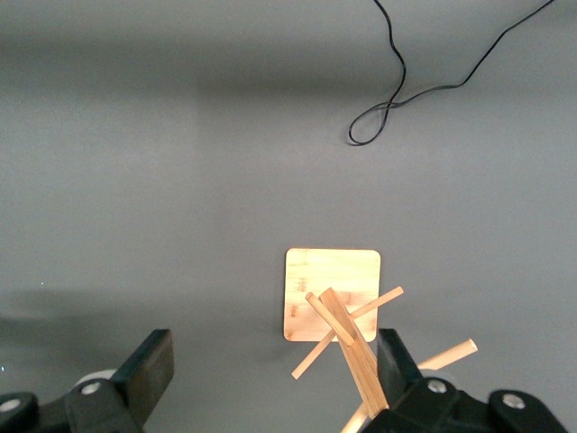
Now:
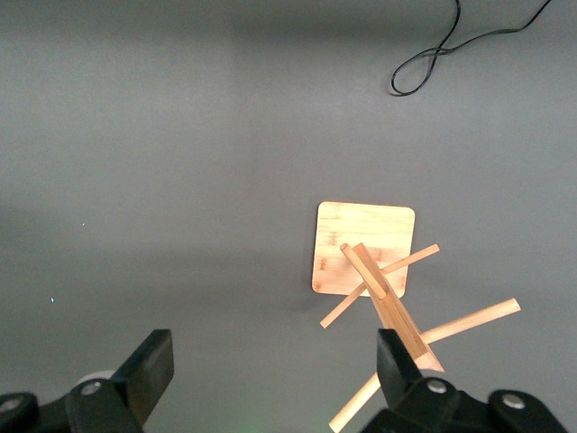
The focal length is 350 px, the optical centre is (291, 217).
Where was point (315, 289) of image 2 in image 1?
[286, 337]
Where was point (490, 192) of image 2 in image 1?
[449, 232]
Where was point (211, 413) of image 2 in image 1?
out of view
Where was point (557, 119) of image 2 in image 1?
[500, 163]
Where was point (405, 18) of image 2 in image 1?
[357, 76]
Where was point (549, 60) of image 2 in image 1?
[487, 112]
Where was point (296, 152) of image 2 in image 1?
[262, 201]
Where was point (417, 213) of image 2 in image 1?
[382, 255]
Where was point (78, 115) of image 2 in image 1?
[41, 171]
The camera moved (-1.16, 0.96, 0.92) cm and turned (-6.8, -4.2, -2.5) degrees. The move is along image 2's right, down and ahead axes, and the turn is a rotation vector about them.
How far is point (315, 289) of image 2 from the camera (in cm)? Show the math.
Match in image 1: (286, 337)
Lens distortion: small
Corrected for the turn = (286, 337) rotated by (6.8, 4.2, 2.5) degrees = (307, 293)
Shift in x = 307 - 315 = -8 px, too small to triangulate
Estimated depth ≈ 60.5 cm
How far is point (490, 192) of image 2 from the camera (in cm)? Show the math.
Match in image 1: (449, 232)
Lens distortion: small
Corrected for the turn = (449, 232) rotated by (6.8, 4.2, 2.5) degrees = (481, 198)
Shift in x = 481 - 490 = -9 px, too small to triangulate
Estimated depth ≈ 57.7 cm
